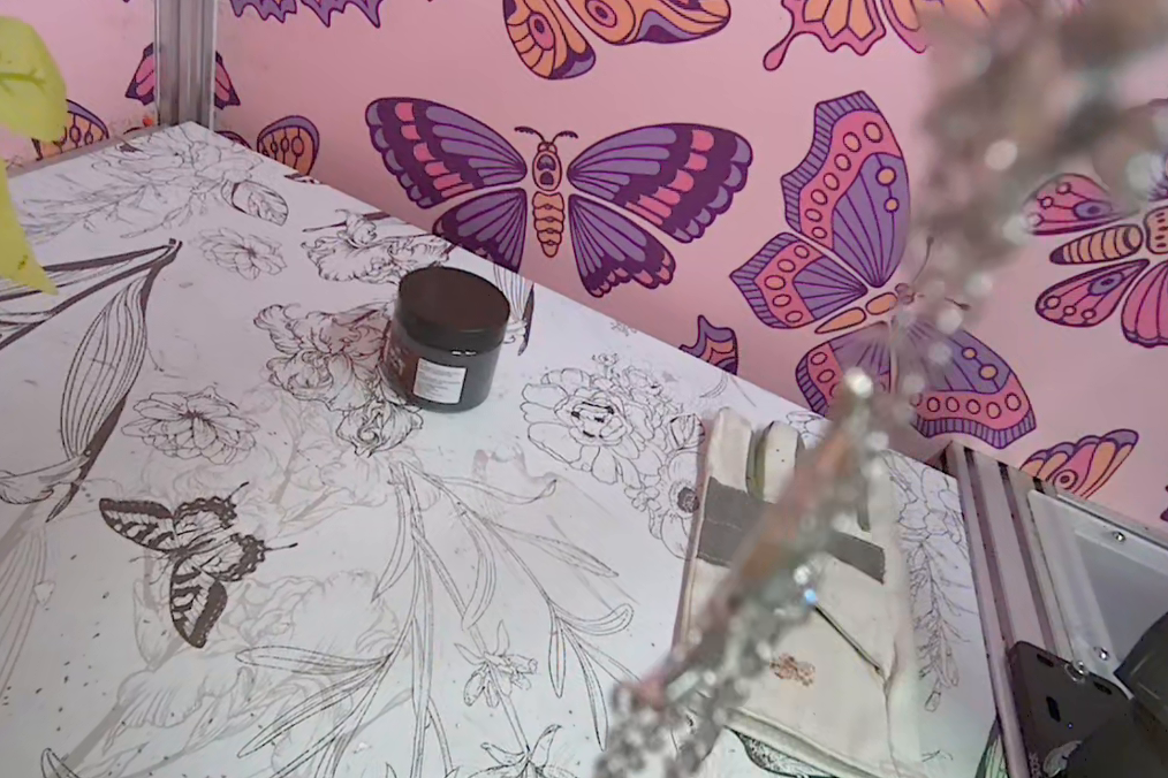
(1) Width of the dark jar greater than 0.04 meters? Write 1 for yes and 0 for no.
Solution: 1
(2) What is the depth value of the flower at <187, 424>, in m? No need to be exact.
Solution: 0.42 meters.
